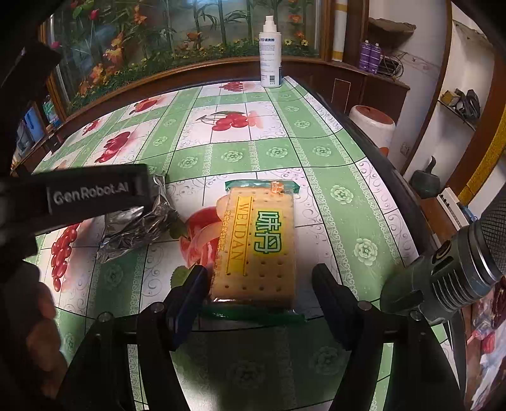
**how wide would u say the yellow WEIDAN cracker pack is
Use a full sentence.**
To fit around the yellow WEIDAN cracker pack, the fingers should spread 5.0 centimetres.

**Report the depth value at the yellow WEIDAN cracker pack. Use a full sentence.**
From where the picture was taken, the yellow WEIDAN cracker pack is about 12.4 centimetres away.

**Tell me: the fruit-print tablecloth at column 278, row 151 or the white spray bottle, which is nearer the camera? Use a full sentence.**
Of the fruit-print tablecloth and the white spray bottle, the camera is closer to the fruit-print tablecloth.

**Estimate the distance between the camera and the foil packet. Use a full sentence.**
The camera is separated from the foil packet by 12.3 centimetres.

